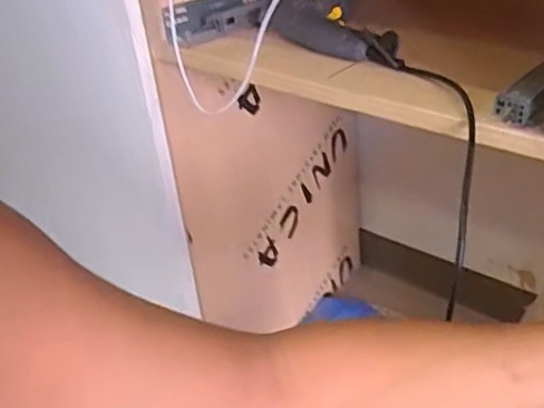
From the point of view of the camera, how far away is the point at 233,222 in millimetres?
1047

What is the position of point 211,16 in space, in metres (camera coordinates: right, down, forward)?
(-0.077, -0.242, 0.819)

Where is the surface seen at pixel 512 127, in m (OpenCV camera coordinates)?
(0.210, -0.067, 0.533)

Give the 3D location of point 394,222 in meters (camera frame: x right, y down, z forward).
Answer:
(0.247, 0.037, 1.263)

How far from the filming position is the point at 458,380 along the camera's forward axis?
0.389m

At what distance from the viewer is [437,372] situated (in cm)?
39.1

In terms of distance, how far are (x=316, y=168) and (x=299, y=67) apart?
43.0 centimetres

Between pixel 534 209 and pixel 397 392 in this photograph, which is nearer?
pixel 397 392

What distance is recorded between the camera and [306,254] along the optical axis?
3.868 ft

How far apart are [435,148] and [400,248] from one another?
0.220m

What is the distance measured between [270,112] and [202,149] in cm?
12.9

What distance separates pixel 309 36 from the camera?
736mm

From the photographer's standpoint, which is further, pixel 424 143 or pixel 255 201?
pixel 424 143

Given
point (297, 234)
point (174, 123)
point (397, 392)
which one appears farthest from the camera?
point (297, 234)

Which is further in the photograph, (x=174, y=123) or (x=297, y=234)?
(x=297, y=234)

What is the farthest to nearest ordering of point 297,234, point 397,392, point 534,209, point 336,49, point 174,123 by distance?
point 297,234
point 534,209
point 174,123
point 336,49
point 397,392

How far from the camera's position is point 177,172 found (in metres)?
0.963

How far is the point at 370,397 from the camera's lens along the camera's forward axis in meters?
0.386

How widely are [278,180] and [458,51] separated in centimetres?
40.1

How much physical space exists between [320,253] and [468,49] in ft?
1.771

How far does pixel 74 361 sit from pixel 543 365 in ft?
0.930

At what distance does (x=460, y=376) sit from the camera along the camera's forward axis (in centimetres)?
39.0

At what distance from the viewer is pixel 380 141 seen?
118.8 centimetres
